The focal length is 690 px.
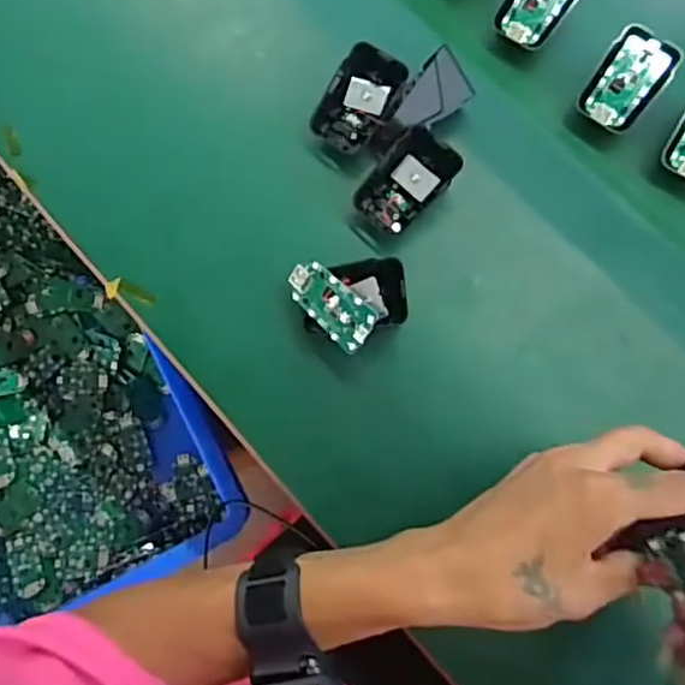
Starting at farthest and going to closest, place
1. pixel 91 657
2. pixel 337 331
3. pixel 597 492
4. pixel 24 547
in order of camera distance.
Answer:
1. pixel 24 547
2. pixel 337 331
3. pixel 91 657
4. pixel 597 492

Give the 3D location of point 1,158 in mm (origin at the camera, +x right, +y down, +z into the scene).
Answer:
(-246, -134, 482)

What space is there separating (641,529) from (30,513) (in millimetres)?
643

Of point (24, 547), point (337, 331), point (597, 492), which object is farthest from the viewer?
point (24, 547)

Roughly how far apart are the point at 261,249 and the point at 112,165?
0.131 meters

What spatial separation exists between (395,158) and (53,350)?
21.80 inches

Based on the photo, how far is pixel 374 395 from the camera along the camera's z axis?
1.470 ft

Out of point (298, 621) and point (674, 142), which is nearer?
point (298, 621)

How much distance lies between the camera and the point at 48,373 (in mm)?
825

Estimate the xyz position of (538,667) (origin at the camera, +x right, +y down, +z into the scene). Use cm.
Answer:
(11.5, 18.9, 42.3)

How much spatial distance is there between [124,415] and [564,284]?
55.7 cm

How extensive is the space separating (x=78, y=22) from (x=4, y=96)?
0.082 m

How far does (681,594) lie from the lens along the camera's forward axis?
339 millimetres

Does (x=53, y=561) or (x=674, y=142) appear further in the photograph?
(x=53, y=561)

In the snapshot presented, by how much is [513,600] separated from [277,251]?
0.269 meters

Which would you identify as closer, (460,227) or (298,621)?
(298,621)

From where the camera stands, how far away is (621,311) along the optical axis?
46.3cm

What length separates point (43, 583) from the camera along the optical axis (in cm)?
74.9

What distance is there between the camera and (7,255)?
81.5cm

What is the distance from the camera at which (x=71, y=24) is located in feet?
1.673

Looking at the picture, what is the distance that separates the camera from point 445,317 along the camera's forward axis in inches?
17.86

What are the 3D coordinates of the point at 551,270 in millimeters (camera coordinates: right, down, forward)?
(137, -48, 456)

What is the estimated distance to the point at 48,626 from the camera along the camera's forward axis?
0.346 metres
